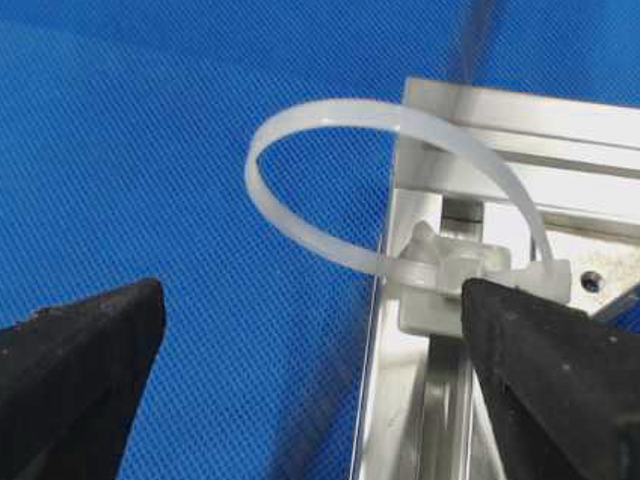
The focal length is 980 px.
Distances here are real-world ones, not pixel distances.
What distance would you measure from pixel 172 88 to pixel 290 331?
63 millimetres

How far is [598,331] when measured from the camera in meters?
0.112

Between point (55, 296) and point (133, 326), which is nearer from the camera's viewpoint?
point (133, 326)

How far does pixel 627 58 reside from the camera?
221 millimetres

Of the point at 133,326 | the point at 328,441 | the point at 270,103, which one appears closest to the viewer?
the point at 133,326

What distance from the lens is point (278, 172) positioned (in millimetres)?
210

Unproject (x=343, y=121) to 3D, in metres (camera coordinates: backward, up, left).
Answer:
(-0.133, 0.016, -0.003)

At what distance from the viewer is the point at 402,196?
0.592 ft

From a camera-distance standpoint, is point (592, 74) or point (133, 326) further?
point (592, 74)

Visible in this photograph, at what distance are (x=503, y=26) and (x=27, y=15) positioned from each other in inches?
4.31

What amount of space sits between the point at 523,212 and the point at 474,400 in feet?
0.123

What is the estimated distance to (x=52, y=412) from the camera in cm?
10.4

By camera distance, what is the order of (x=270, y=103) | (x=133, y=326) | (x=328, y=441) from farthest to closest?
(x=270, y=103) → (x=328, y=441) → (x=133, y=326)

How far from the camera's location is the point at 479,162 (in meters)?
0.135

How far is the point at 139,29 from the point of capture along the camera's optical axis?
226 millimetres

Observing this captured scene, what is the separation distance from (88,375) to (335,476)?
81mm

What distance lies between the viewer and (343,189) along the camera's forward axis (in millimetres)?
208

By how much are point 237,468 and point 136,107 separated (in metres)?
0.083

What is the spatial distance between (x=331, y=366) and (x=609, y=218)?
0.198ft

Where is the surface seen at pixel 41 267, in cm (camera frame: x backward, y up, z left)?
(-20.2, -0.6, 5.7)

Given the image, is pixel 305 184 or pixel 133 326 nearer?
pixel 133 326

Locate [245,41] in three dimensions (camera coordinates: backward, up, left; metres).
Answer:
(-0.225, 0.045, 0.017)

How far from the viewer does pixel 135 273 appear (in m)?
0.201
